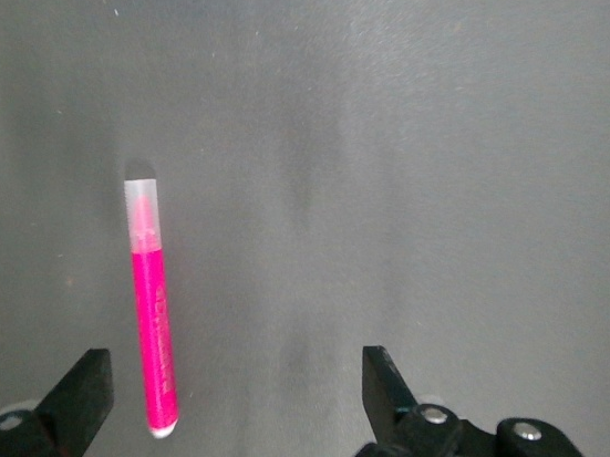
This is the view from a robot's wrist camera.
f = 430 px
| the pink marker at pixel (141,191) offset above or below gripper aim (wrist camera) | Up by 69 mm |
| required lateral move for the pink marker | Left |
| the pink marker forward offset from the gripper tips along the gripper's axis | 52 mm |
